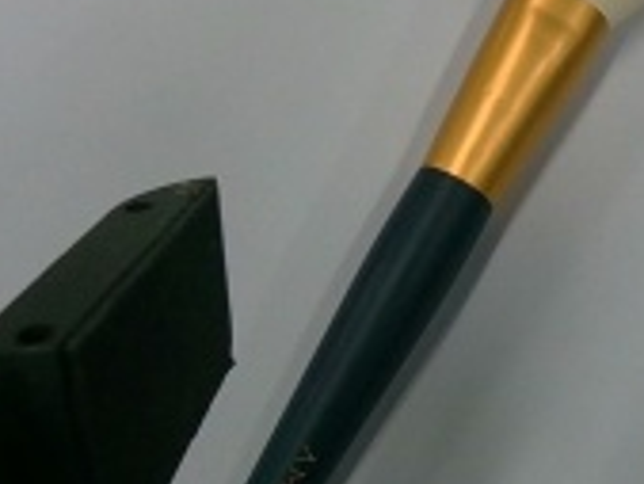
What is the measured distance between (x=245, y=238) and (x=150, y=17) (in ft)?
0.199

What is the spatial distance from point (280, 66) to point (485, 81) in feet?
0.166

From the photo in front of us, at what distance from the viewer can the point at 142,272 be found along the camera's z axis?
0.080 metres

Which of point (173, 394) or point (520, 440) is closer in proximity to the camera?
point (173, 394)

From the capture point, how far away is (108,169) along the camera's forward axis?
0.627 feet

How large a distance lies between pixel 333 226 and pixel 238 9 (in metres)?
0.059

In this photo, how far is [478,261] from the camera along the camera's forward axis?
0.167 m

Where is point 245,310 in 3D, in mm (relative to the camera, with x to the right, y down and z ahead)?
(-15, 14, 176)

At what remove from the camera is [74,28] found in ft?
0.667

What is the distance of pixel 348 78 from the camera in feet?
0.605

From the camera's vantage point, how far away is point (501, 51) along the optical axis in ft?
0.531

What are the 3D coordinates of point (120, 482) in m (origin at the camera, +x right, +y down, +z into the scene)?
(-0.017, 0.020, 0.076)

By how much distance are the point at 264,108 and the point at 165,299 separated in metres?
0.108

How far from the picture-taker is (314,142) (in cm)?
18.2

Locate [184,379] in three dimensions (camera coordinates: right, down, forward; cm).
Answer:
(-1.4, 1.4, 9.1)

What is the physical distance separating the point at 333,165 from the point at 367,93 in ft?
0.060

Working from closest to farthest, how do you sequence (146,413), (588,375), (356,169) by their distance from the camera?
(146,413), (588,375), (356,169)

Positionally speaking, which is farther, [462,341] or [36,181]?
[36,181]

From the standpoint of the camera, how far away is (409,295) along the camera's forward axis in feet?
0.517

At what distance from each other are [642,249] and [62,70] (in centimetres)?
13.6

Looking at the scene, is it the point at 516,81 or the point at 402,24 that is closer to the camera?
the point at 516,81

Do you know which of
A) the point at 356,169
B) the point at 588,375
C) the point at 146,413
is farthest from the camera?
the point at 356,169

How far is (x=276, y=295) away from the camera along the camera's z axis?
0.574 ft
